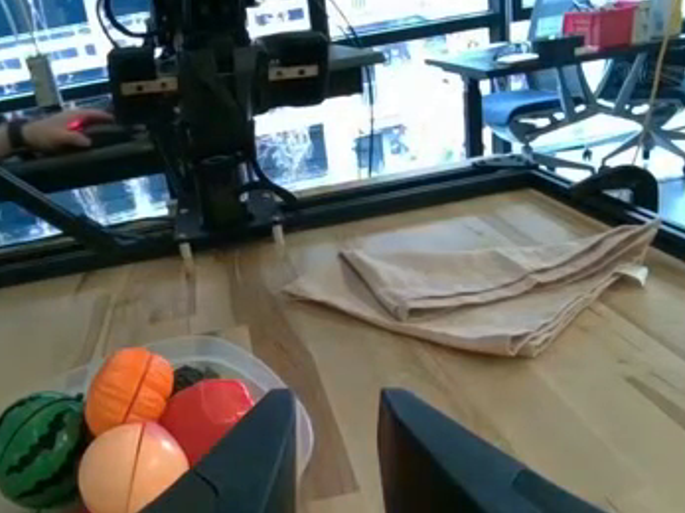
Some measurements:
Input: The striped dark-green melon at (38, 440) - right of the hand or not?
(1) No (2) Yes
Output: (1)
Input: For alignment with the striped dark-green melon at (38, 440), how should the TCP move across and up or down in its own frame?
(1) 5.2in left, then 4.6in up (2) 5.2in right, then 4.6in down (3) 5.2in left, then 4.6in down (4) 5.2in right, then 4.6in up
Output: (3)
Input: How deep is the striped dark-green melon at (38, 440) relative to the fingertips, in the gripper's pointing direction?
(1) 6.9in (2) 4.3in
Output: (1)
